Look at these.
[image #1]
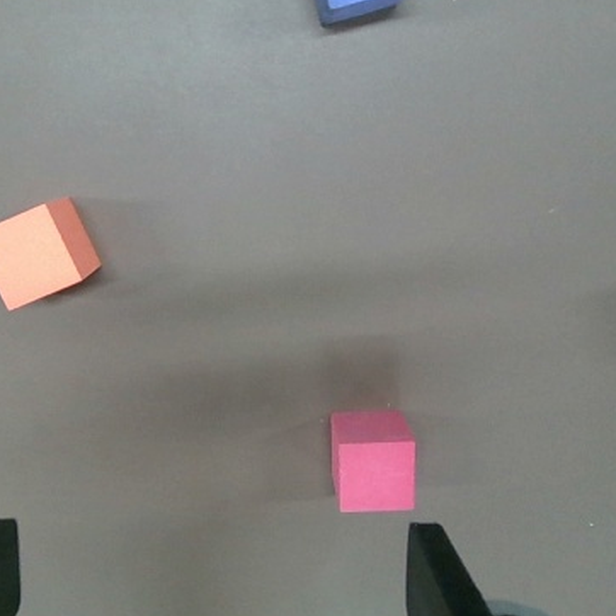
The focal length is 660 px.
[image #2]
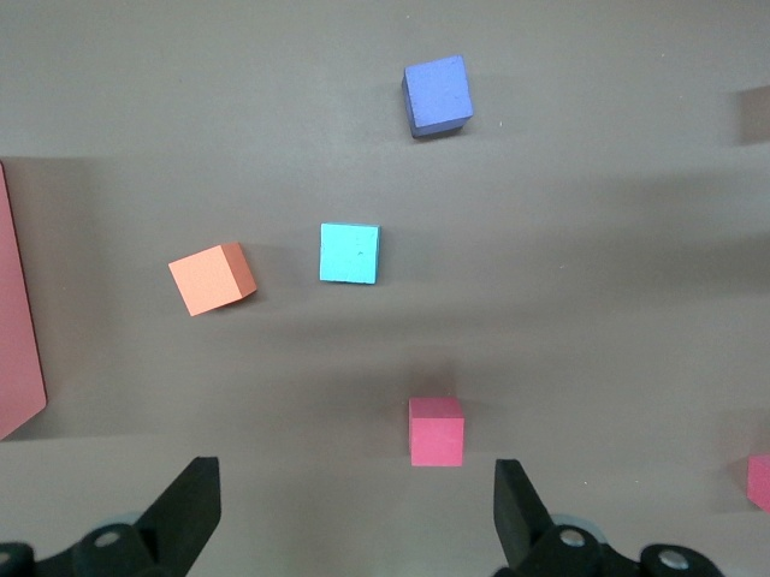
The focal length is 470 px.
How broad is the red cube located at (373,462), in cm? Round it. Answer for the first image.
About 6 cm.
